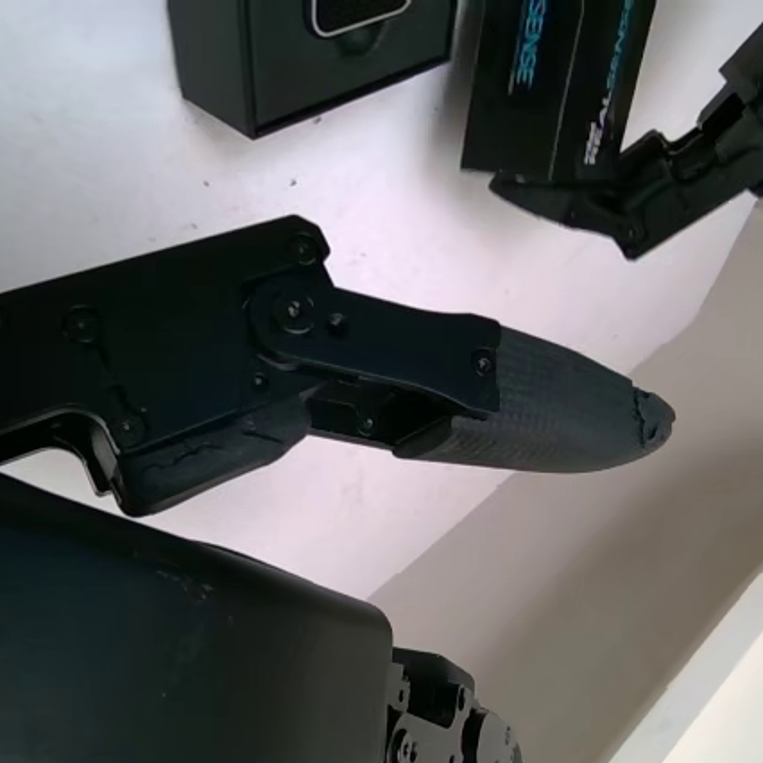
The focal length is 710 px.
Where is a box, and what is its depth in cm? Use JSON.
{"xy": [262, 63], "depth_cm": 19.5}
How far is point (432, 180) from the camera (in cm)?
35.0
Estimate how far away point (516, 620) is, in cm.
83.9
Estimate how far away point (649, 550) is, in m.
0.87
